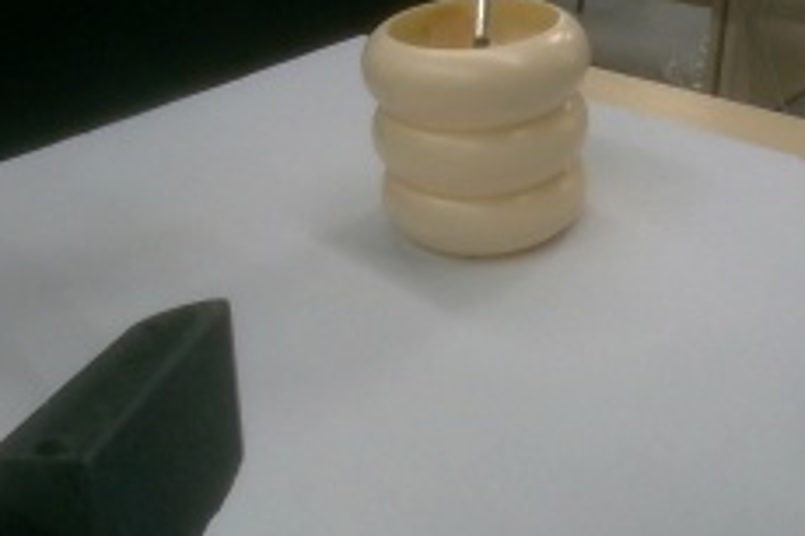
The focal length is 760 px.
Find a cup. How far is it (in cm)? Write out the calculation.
Position in the image: (474, 124)
Endpoints: (372, 126), (586, 126)
Size in the image = 586 − 372 = 214 px
True size ≈ 9.8 cm
Depth = focal length × true size / size in the image = 760 × 9.8 / 214 = 34.8 cm
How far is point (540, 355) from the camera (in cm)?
30.8
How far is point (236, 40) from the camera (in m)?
1.072
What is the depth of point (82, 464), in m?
0.063
